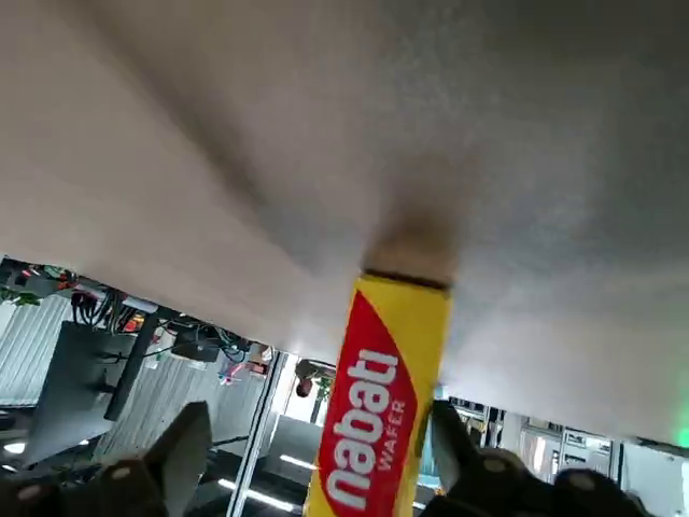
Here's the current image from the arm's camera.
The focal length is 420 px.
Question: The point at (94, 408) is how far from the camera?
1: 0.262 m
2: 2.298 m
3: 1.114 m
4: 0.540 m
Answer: 3: 1.114 m

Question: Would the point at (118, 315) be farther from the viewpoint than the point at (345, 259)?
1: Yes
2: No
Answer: 1: Yes

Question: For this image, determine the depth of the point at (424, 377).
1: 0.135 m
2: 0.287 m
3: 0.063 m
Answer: 1: 0.135 m

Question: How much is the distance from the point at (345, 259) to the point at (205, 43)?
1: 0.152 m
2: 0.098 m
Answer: 2: 0.098 m

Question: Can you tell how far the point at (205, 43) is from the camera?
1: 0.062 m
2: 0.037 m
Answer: 1: 0.062 m

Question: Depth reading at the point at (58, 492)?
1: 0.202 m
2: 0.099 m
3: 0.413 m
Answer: 2: 0.099 m

